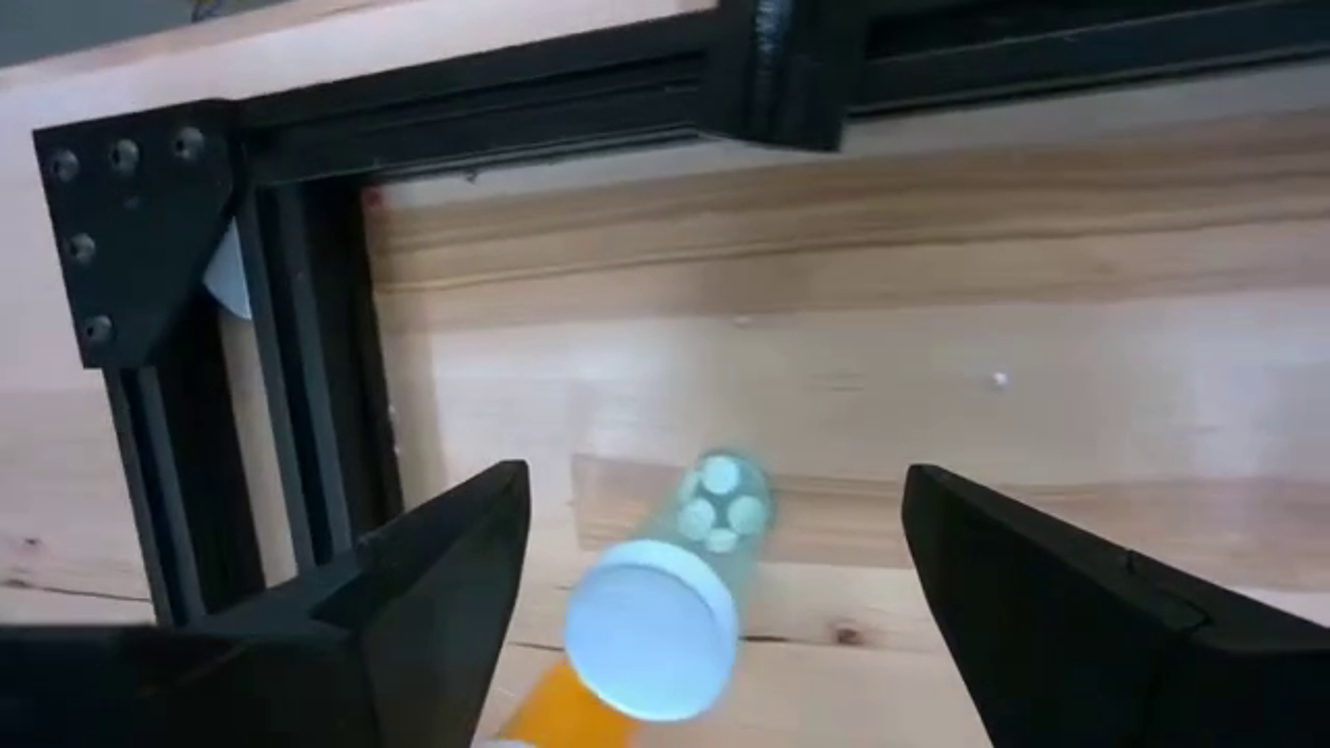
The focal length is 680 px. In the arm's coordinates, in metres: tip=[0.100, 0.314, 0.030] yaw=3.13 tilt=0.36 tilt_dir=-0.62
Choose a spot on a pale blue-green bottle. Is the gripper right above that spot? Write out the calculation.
Pale blue-green bottle: pixel (686, 572)
Going straight down, the gripper lands at: (768, 443)
Offset right in the image ≈ -0.002 m
Offset up in the image ≈ -0.006 m
Image right, in the arm's axes = (cos(yaw), sin(yaw)) = (cos(3.13), sin(3.13)) = (-1.000, 0.012)
Image up, in the arm's axes = (-sin(yaw), cos(yaw)) = (-0.012, -1.000)
Move = offset right × image right + offset up × image up = -0.002 × (-1.000, 0.012) + (-0.006) × (-0.012, -1.000) = (0.002, 0.006) m
Target = tip + move = (0.100, 0.314) + (0.002, 0.006) = (0.102, 0.320) m
Length of the move = √(0.002² + 0.006²) = 0.006 m
Lined up (within 0.02 m)? 0.006 < 0.02, so yes
